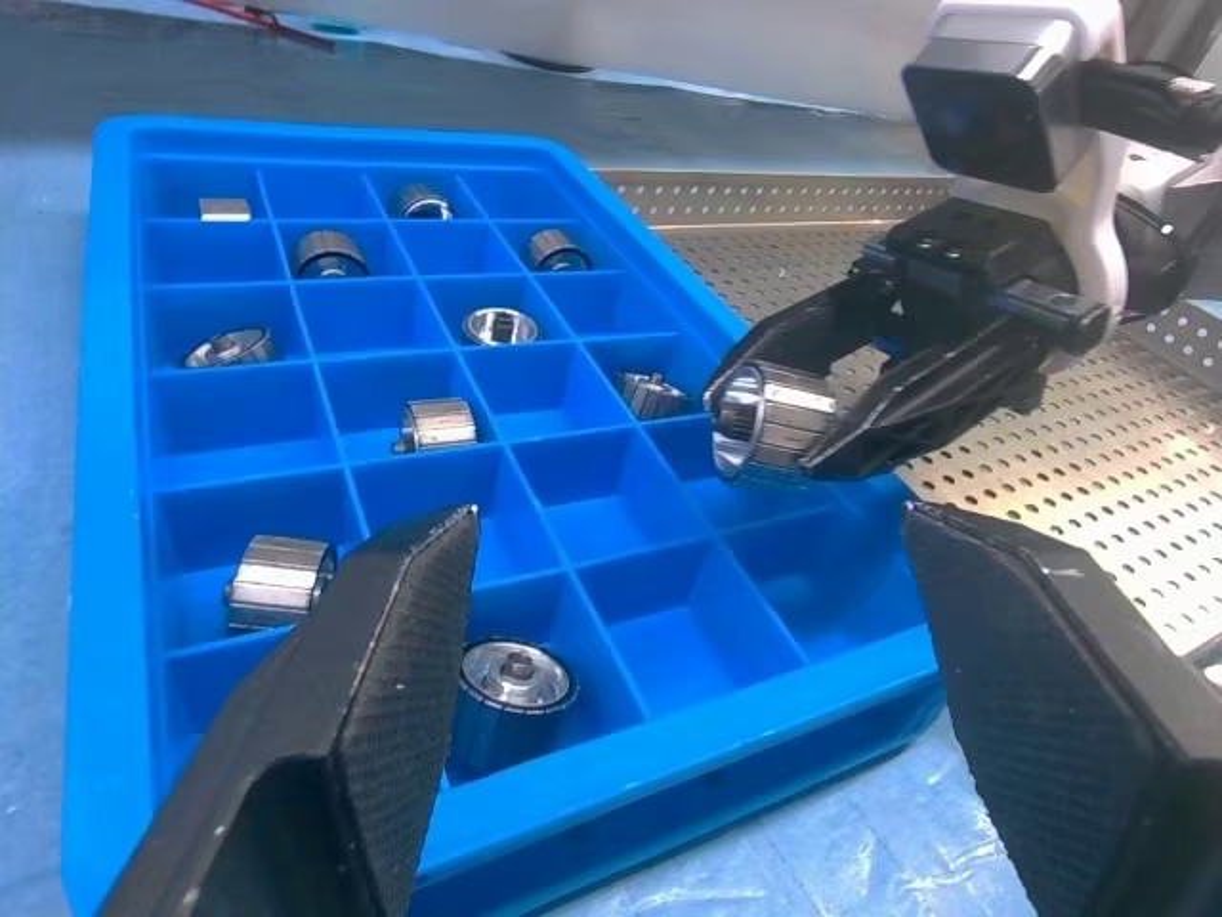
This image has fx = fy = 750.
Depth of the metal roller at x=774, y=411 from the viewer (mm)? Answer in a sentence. The metal roller at x=774, y=411 is at a depth of 199 millimeters.
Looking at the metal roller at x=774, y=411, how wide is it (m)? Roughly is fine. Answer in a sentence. The physical width of the metal roller at x=774, y=411 comes out to 0.03 meters.
